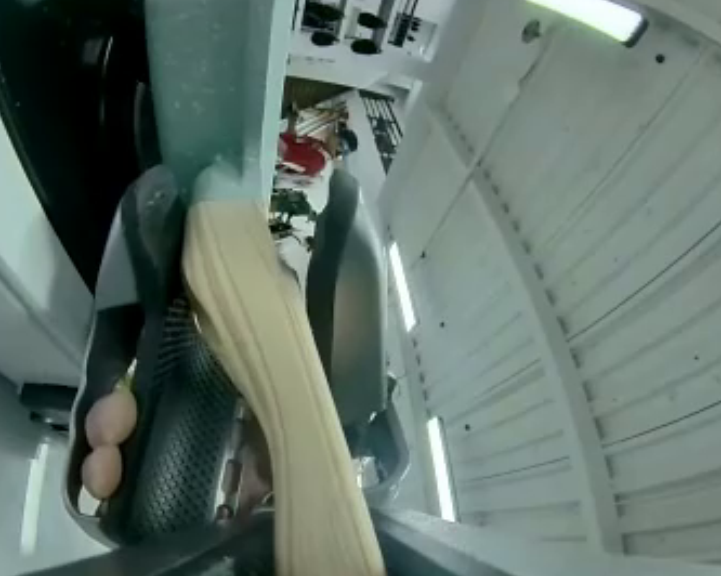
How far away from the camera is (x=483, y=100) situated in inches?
117.35

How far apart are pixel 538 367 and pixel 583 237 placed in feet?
3.01

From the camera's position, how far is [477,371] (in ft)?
9.18

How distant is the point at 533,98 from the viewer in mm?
2363

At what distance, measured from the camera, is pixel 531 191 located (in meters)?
2.40

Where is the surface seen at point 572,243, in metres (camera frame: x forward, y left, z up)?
(2.005, -1.373, 0.327)

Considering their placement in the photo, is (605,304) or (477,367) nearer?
(605,304)

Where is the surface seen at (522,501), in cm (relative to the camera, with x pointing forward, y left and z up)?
(197.5, -124.4, -149.8)

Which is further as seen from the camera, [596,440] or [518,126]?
[518,126]

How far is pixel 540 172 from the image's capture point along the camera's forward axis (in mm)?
2316

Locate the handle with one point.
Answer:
(284,455)

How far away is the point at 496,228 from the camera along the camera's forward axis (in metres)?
2.51

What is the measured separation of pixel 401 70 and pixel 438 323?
9.145ft

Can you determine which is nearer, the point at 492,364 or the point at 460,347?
the point at 492,364

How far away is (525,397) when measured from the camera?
221.7cm

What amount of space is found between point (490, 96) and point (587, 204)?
1.59 metres

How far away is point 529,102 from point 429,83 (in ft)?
4.85

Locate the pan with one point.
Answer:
(221,44)

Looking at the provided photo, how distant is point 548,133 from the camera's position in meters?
2.22
